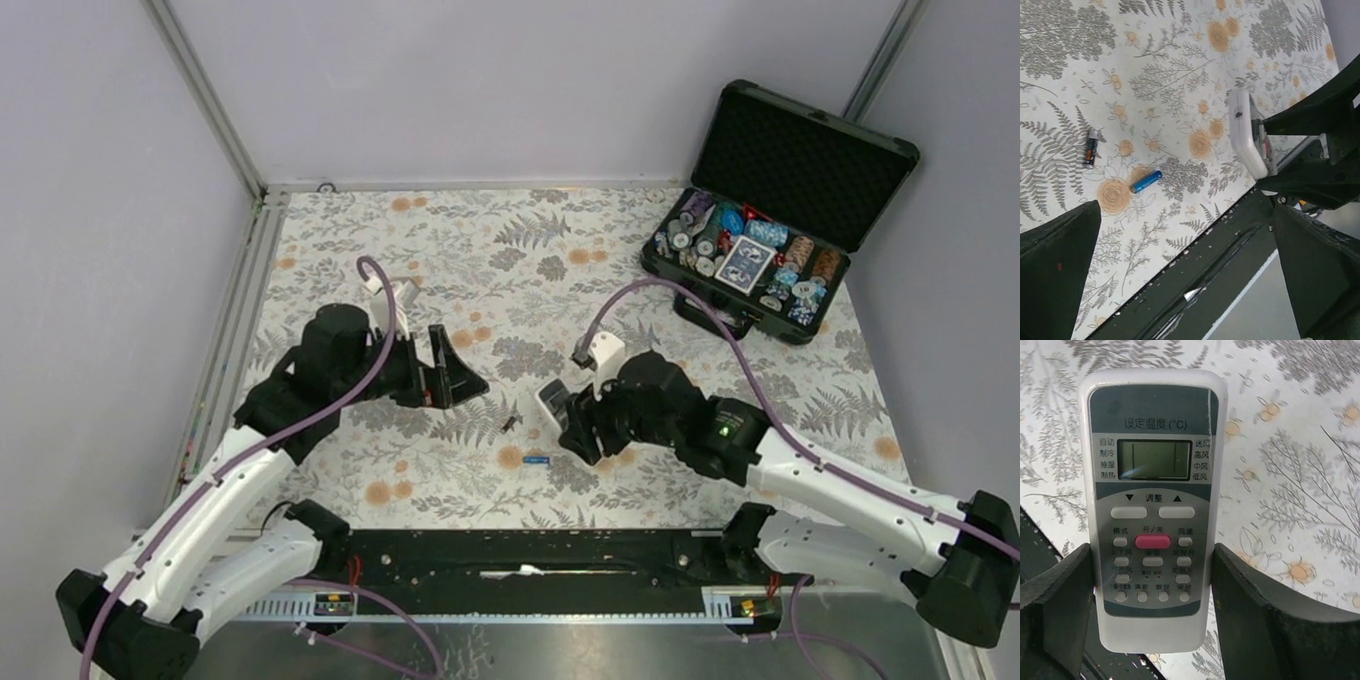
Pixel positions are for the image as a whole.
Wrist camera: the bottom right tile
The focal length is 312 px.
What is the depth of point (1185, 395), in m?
0.106
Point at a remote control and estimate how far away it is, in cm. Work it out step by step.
Position in the image: (1152, 479)
Endpoints: (1088, 511), (1215, 511)
Size in the image = 1215 - 1088 = 127 px
Actual size ~ 5.1 cm
Distance from the camera = focal length * actual size / size in the image = 312 * 5.1 / 127 = 12.5 cm
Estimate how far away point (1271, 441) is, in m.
0.260
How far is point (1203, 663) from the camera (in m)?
0.272
